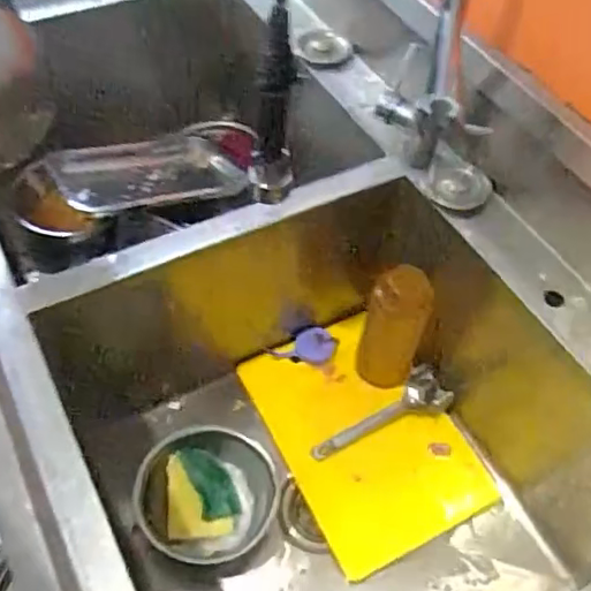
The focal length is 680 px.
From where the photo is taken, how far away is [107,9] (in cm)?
119.6

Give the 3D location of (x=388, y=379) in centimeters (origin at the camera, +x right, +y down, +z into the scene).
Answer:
(14.0, 12.6, 102.0)

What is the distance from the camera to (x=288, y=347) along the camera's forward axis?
3.464ft

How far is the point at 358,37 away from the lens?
103.1 centimetres

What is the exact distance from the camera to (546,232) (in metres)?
0.860

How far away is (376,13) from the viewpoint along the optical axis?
3.206ft

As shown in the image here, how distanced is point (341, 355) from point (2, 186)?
623mm

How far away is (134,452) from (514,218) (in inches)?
24.07

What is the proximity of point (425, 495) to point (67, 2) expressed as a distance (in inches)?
38.49

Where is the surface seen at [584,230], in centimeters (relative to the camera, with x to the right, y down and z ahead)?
(35.1, -7.8, 81.8)

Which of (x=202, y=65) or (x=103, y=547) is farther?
(x=202, y=65)

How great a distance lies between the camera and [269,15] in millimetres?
1141

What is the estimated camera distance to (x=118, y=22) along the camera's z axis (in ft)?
3.962

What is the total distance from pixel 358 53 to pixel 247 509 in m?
0.690

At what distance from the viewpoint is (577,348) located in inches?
29.71

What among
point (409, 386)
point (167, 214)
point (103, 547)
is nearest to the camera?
point (103, 547)

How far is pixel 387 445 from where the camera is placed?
3.220ft

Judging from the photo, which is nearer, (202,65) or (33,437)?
(33,437)

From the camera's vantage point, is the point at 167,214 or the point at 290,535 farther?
the point at 167,214

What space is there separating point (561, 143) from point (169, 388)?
64.0 cm

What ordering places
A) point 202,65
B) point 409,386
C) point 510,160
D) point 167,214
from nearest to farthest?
point 510,160 < point 409,386 < point 167,214 < point 202,65

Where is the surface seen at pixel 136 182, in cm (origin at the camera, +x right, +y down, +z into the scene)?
(-27.2, -19.4, 116.6)

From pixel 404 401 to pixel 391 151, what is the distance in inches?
14.26
